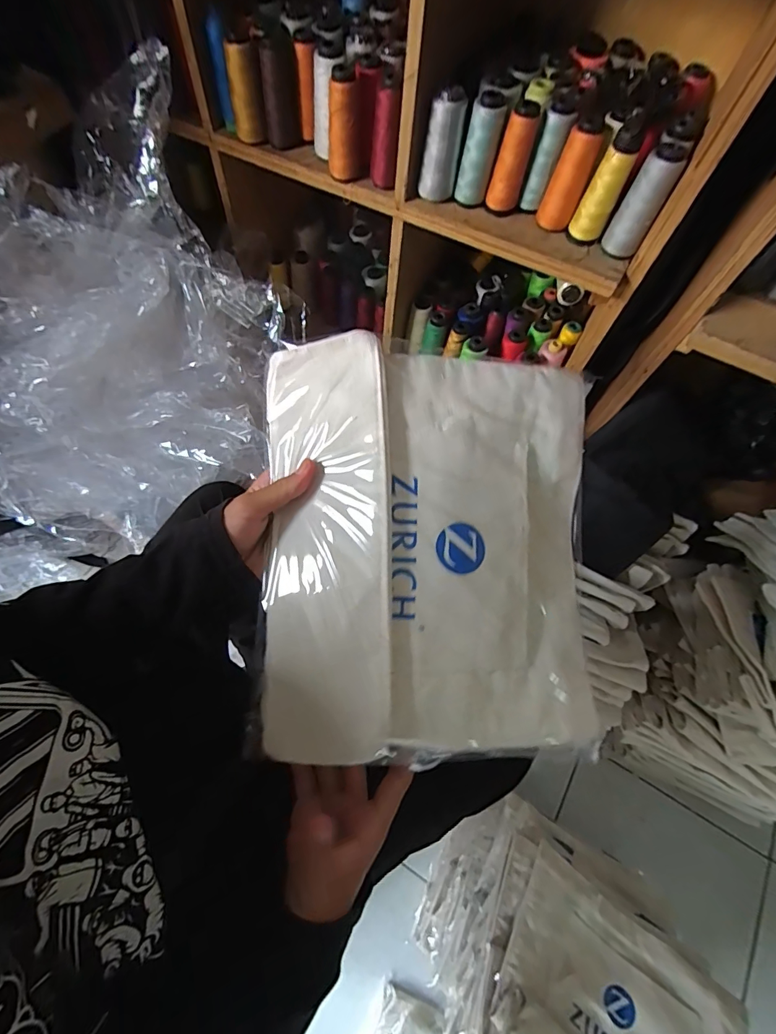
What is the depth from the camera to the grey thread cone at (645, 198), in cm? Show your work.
Edges: (678, 140), (611, 257)
Physical size across the line of sight ≈ 16.9 cm
Apparent size = √((678 − 611)² + (257 − 140)²) = 135 px
Focal length ≈ 430 px
Distance from the camera = focal length × physical size / apparent size = 430 × 16.9 / 135 = 53.8 cm
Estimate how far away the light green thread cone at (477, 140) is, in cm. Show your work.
Edges: (495, 88), (465, 207)
Physical size across the line of sight ≈ 16.2 cm
Apparent size = √((495 − 465)² + (207 − 88)²) = 123 px
Distance from the camera = focal length × physical size / apparent size = 430 × 16.2 / 123 = 56.6 cm
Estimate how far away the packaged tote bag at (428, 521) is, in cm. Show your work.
Edges: (371, 333), (371, 764)
Physical size across the line of sight ≈ 31.0 cm
Apparent size = 764 − 333 = 431 px
Distance from the camera = focal length × physical size / apparent size = 430 × 31.0 / 431 = 30.9 cm
